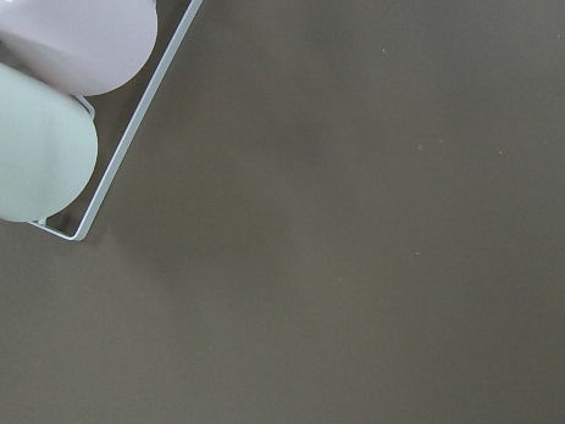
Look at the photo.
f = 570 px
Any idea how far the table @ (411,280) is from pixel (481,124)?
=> About 11.5cm.
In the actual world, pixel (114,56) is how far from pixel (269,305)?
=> About 18.1cm.
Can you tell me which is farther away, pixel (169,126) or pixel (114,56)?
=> Pixel (169,126).
